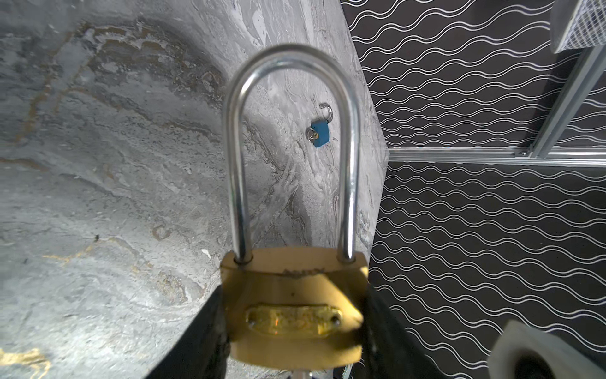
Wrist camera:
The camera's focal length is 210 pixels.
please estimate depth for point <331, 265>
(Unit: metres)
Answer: 0.079 m
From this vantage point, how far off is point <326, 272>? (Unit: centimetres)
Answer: 7.5 cm
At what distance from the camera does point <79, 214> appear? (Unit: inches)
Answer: 5.5 in
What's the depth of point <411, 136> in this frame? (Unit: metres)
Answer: 0.740 m
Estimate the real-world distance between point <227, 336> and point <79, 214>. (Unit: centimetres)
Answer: 13.4 cm
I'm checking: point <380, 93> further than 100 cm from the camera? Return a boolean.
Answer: false
